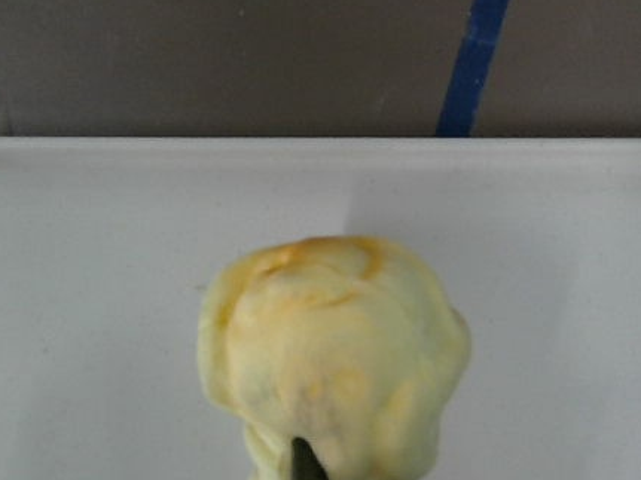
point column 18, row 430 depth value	20.8 cm
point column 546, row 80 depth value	20.4 cm
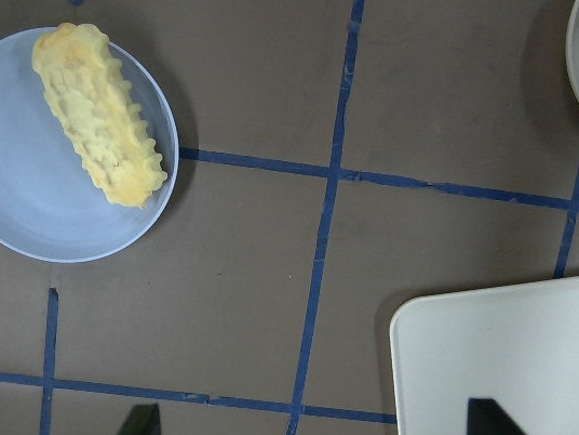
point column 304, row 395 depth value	49.7 cm
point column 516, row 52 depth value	46.9 cm
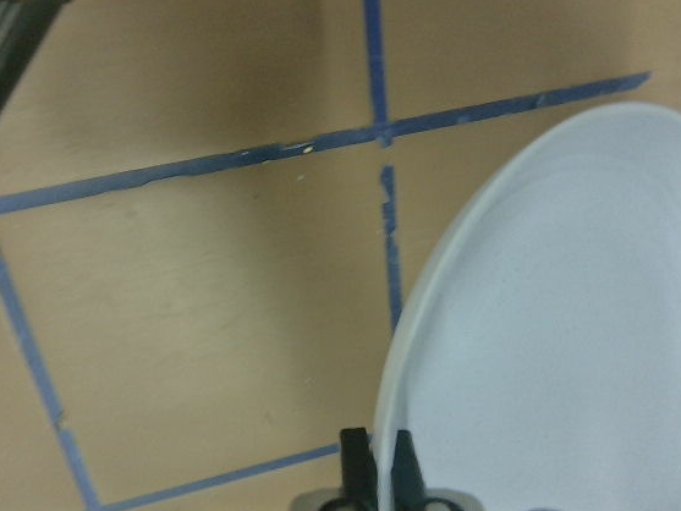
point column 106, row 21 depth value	29.5 cm
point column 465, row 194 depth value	38.4 cm
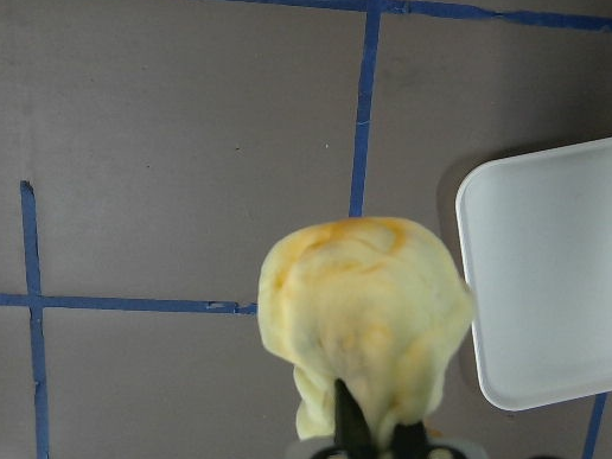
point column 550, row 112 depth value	41.1 cm
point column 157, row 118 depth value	40.4 cm
